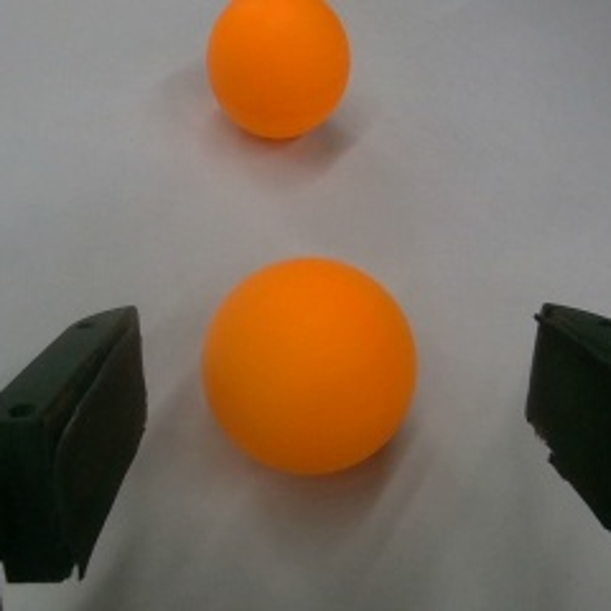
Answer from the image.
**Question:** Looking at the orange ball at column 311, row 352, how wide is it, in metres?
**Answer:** 0.038m

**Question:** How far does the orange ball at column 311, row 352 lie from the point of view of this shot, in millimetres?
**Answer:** 89mm

